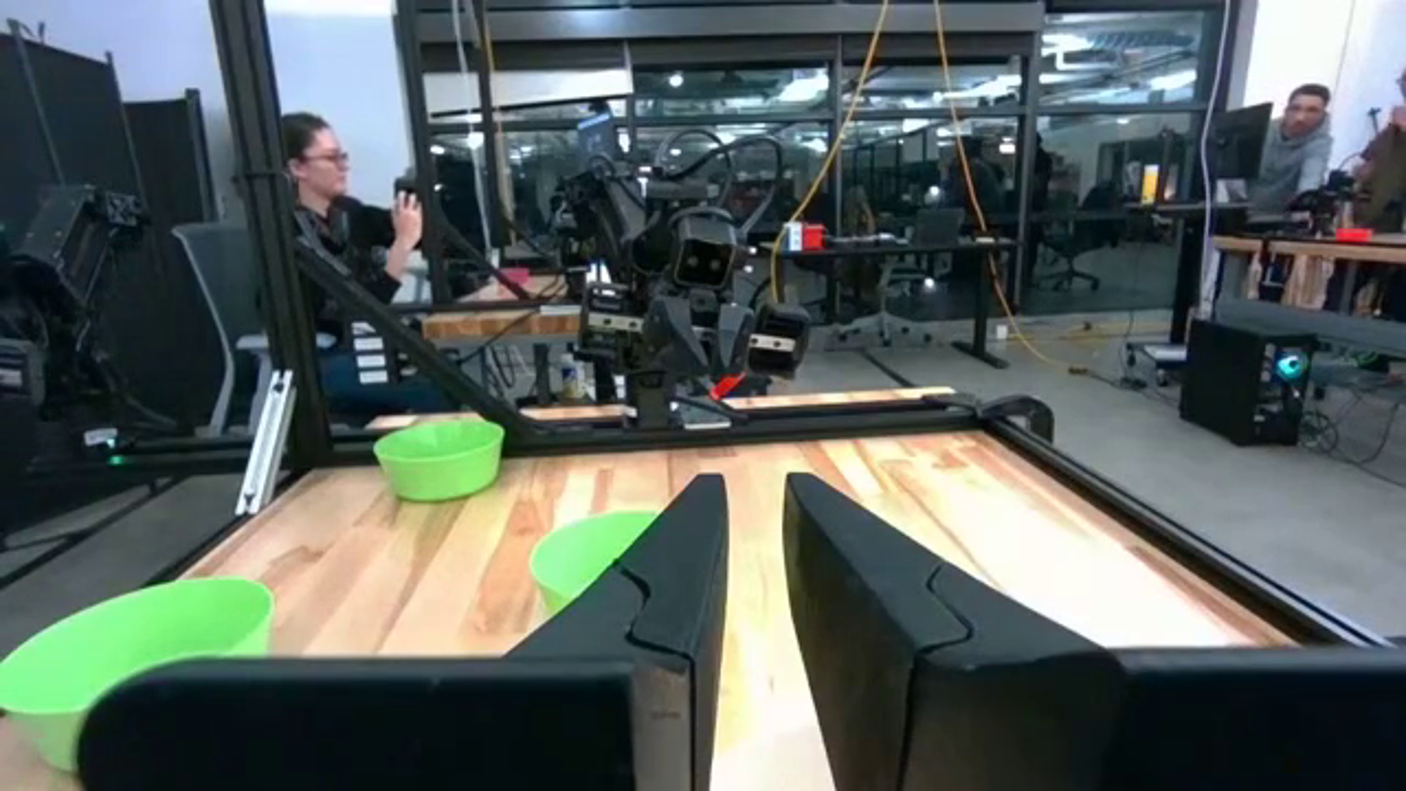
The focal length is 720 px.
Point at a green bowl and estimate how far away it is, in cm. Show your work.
Location: (447, 469)
Edge pixels: (380, 466), (500, 456)
Apparent size = √((500 − 380)² + (466 − 456)²) = 120 px
Real size ≈ 10.6 cm
Depth = focal length × real size ÷ apparent size = 720 × 10.6 ÷ 120 = 63.6 cm
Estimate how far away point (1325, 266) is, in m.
2.731
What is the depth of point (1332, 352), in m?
2.684
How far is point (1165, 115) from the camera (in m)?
4.298
